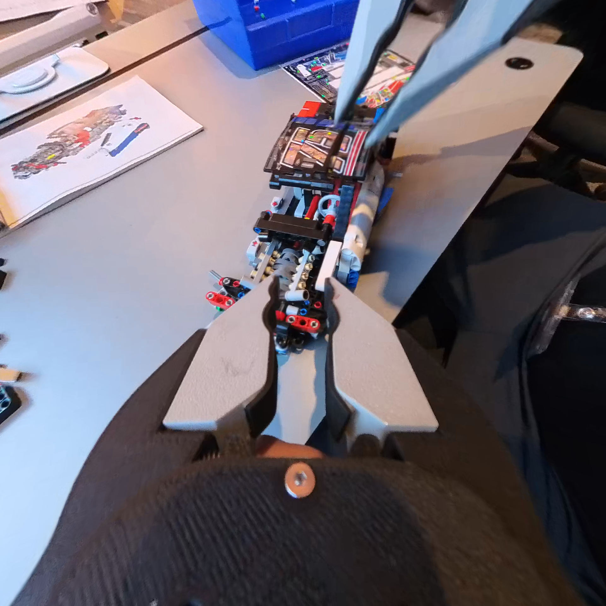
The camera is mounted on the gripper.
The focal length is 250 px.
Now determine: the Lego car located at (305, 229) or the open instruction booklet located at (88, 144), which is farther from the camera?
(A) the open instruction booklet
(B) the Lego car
A
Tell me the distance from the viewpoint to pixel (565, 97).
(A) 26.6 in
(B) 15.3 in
A
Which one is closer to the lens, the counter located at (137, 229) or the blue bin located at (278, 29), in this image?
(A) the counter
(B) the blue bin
A
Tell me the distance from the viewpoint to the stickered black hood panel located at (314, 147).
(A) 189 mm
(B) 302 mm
A
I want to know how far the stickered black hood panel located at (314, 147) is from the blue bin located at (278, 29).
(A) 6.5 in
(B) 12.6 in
B
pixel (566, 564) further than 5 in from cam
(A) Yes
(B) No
A
